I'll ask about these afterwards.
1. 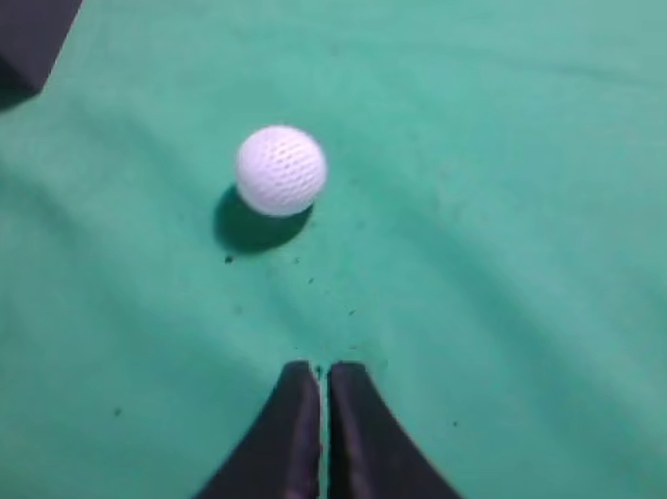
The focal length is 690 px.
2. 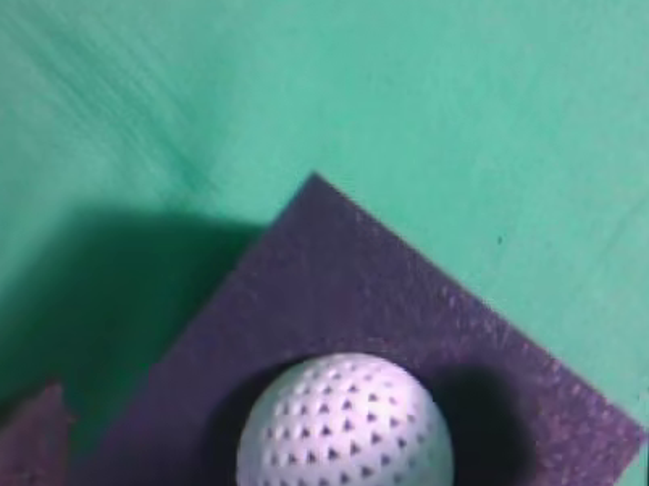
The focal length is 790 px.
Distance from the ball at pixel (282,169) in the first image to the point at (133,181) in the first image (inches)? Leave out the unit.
3.5
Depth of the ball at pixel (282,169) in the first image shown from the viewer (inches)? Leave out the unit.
11.2
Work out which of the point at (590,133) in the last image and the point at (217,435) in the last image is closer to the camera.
point at (217,435) in the last image
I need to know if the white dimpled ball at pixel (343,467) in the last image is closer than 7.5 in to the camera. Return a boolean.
true
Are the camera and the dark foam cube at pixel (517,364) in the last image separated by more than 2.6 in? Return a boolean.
true
